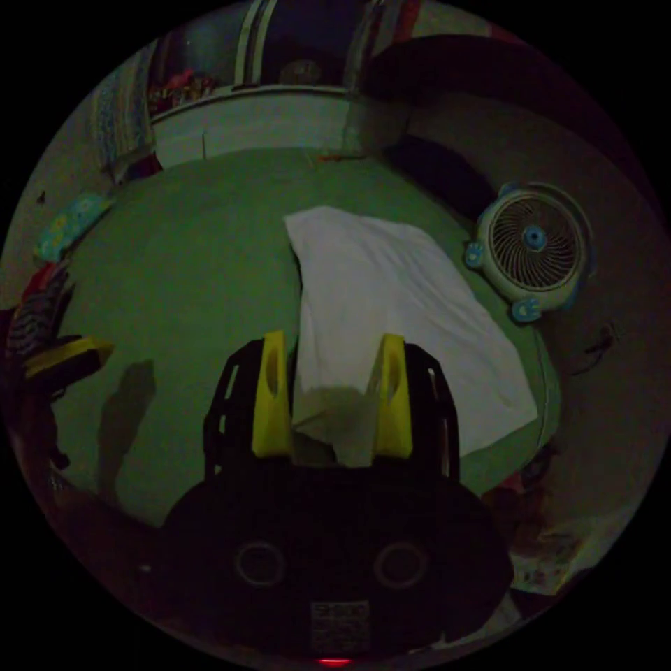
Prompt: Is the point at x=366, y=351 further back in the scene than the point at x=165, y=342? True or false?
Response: False.

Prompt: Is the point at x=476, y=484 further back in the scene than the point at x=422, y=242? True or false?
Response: False.

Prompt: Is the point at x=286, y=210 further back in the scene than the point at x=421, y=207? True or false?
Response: False.

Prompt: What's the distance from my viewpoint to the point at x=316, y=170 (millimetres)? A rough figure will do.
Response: 662 millimetres.

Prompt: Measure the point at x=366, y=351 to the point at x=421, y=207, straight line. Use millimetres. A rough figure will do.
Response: 696 millimetres.

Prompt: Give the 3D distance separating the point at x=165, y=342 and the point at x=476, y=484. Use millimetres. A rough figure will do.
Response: 556 millimetres.

